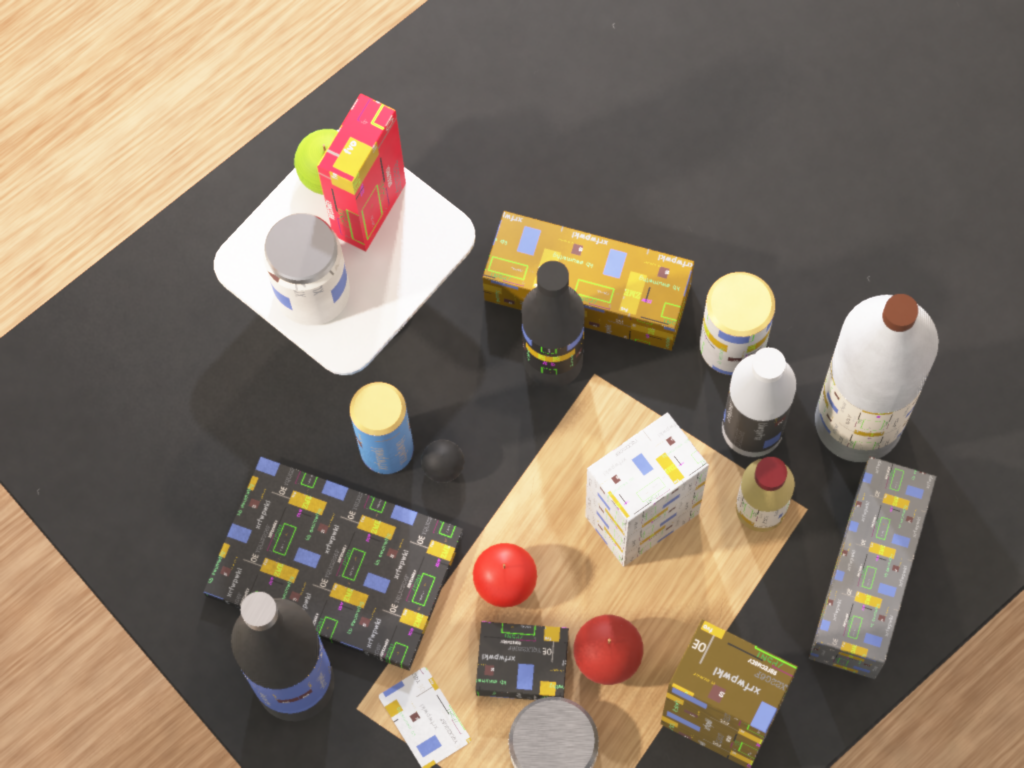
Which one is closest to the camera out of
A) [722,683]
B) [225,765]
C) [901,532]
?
[722,683]

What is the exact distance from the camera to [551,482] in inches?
93.44

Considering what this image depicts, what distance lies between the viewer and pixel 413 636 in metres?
2.307

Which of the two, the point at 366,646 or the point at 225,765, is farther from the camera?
the point at 225,765

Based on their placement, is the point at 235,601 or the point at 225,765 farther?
the point at 225,765

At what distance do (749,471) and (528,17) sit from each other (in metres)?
0.580

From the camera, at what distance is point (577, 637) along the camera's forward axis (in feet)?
7.472

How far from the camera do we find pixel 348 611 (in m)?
2.316

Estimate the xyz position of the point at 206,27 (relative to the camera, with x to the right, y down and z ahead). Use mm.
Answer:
(-434, -507, 3402)

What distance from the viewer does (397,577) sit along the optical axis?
7.632ft

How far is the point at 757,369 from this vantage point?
2203 mm

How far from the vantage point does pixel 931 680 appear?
3.078m

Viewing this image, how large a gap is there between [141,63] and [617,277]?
1.240 metres

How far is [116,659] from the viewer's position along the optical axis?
310.7 centimetres

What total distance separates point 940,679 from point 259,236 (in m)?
1.203

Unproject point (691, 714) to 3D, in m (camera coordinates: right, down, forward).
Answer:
(0.164, 0.301, 2.183)

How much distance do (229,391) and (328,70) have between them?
3.495 feet
